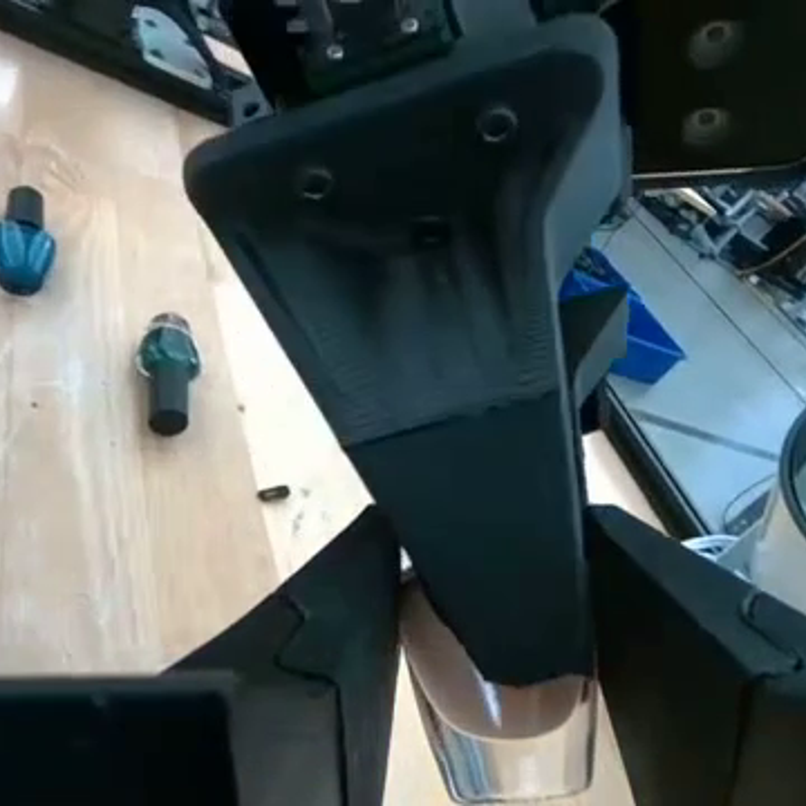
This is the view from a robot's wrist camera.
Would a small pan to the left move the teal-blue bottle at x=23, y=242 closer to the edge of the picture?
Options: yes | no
no
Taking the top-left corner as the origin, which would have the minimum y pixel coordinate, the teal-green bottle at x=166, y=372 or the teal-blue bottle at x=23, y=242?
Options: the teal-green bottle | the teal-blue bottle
the teal-blue bottle
